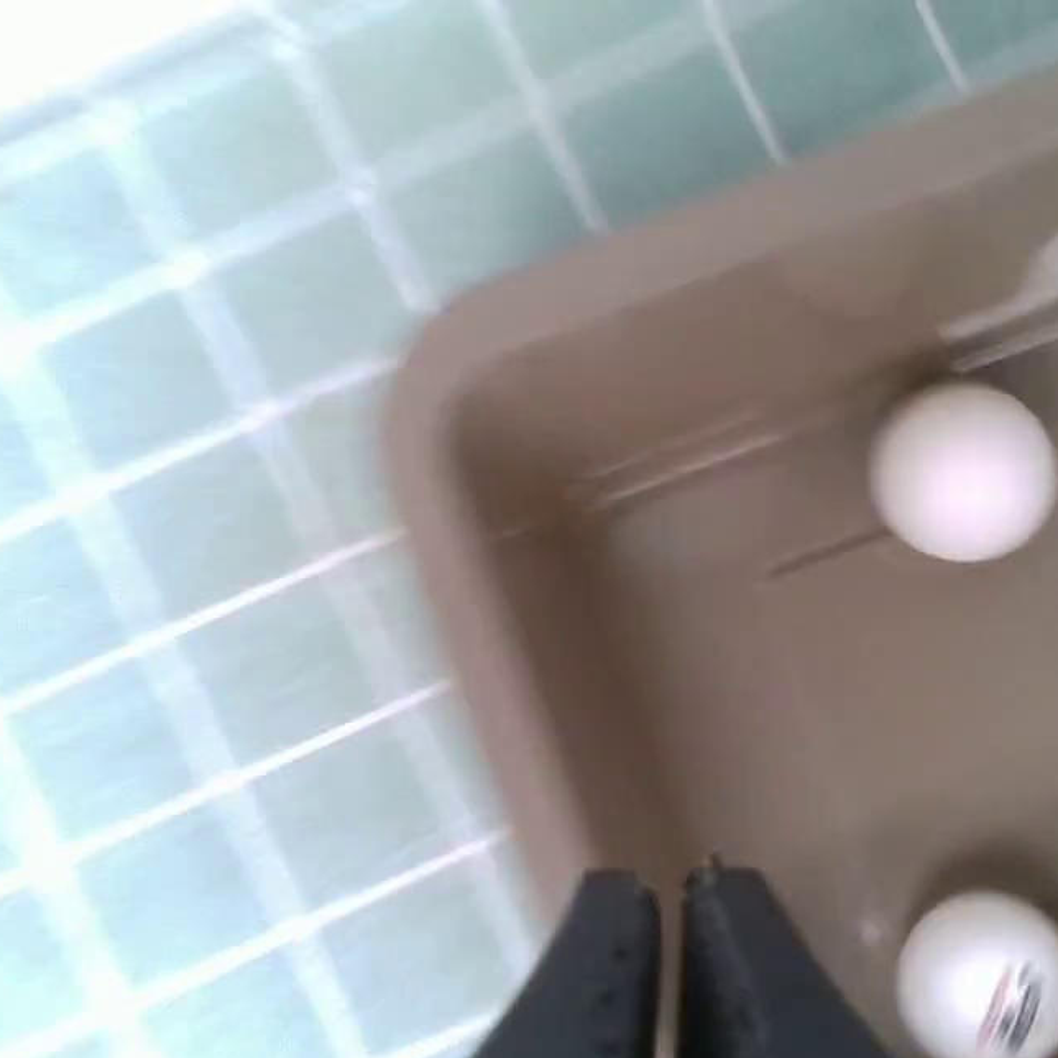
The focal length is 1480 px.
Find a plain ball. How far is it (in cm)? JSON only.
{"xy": [966, 457], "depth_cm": 32.8}
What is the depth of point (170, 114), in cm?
36.2
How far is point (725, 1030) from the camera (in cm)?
9.2
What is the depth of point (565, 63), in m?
0.363
